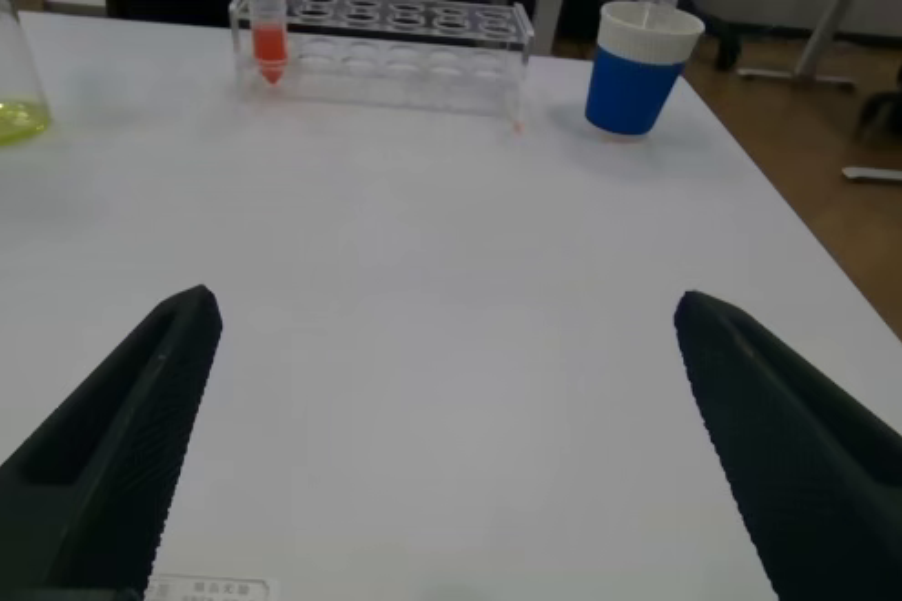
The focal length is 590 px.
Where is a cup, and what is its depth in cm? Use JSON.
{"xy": [649, 33], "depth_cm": 42.7}
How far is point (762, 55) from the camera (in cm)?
290.0
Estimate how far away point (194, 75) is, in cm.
53.2
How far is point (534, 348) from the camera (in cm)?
31.4
